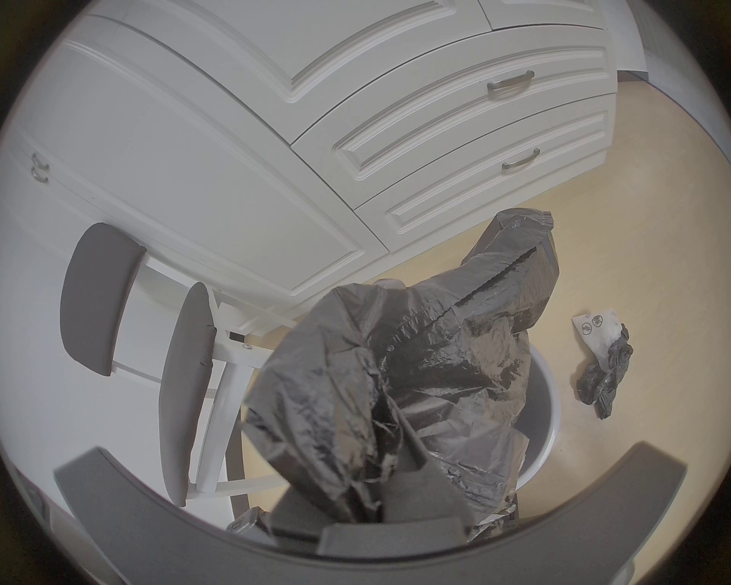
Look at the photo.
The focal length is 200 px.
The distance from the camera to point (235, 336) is 87.4 centimeters.
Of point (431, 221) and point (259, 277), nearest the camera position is point (431, 221).
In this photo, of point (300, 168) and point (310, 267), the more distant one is point (310, 267).
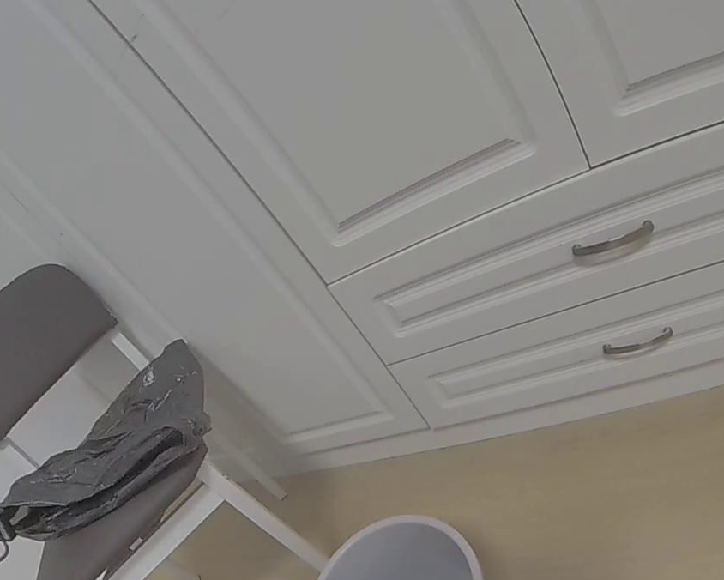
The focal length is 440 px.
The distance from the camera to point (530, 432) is 80.0 centimeters.
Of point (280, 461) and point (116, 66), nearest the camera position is point (116, 66).
